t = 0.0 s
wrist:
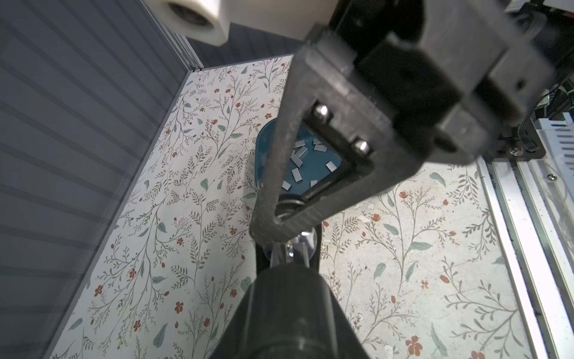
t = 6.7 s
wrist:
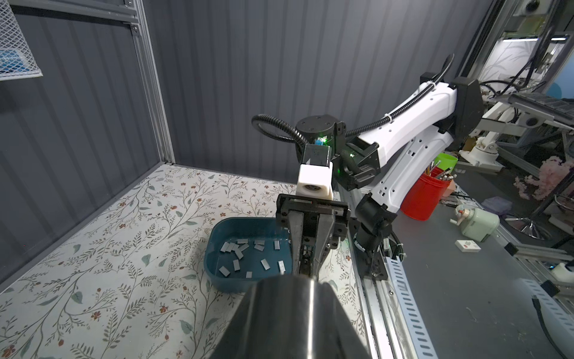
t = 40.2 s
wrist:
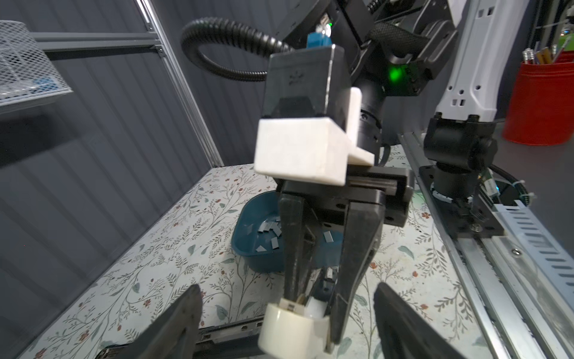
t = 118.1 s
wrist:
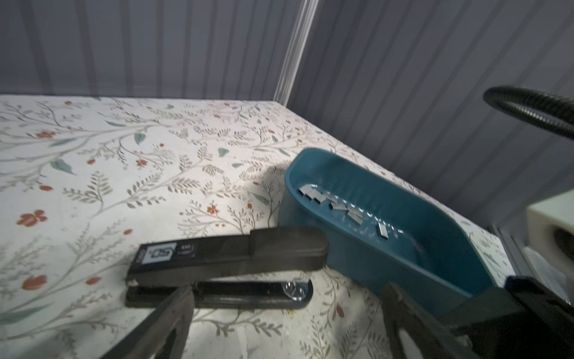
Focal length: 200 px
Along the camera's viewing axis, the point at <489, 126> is 47.1 centimeters out.
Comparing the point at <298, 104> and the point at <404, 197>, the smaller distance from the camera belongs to the point at <404, 197>.
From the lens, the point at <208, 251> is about 14.7 centimeters away.
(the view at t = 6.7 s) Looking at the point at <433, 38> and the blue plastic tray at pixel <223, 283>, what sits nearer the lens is the blue plastic tray at pixel <223, 283>.
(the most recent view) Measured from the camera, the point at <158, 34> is 39.9 centimeters away.
